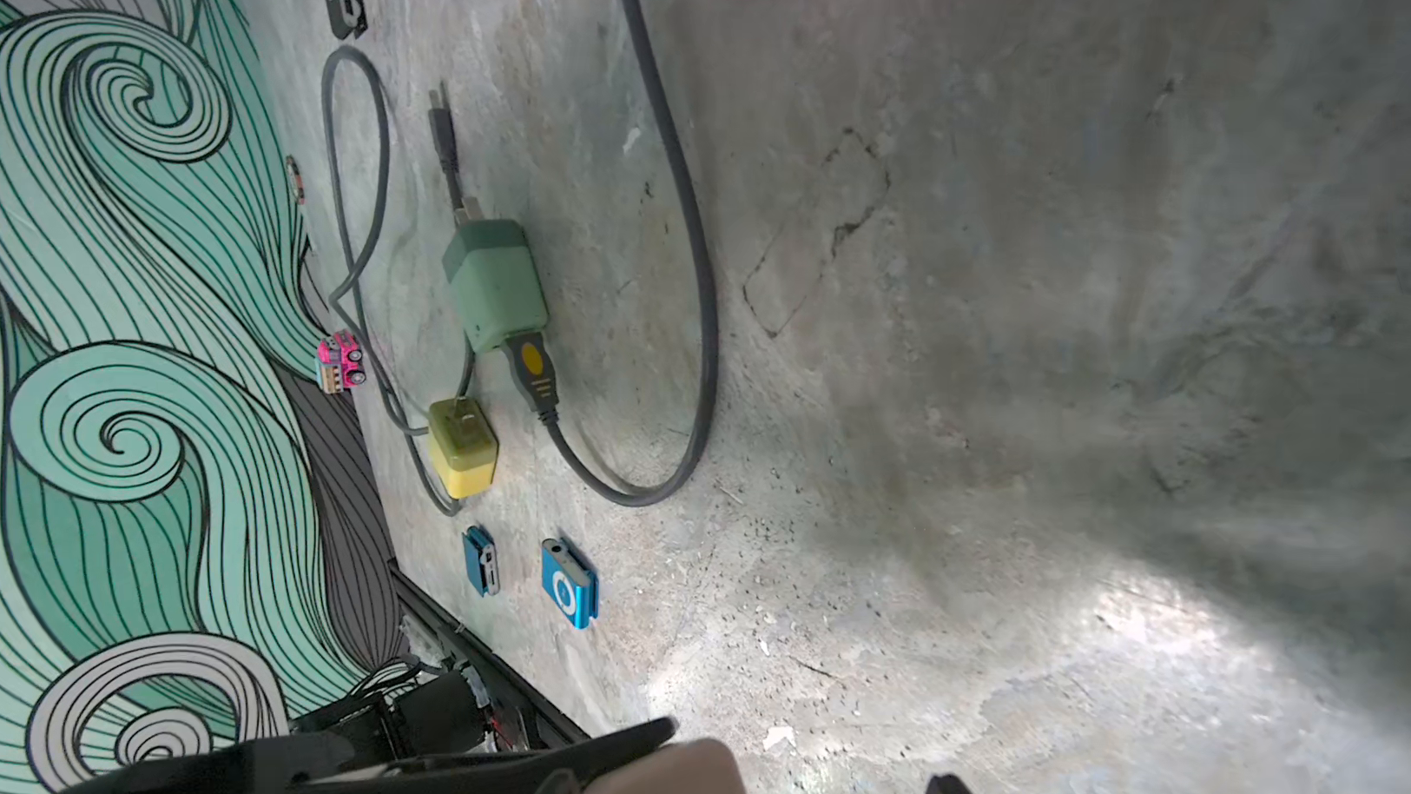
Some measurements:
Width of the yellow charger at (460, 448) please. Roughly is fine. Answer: Approximately 4 cm.
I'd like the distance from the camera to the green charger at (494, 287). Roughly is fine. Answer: Approximately 25 cm.
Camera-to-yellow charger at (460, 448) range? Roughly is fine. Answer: Approximately 34 cm.
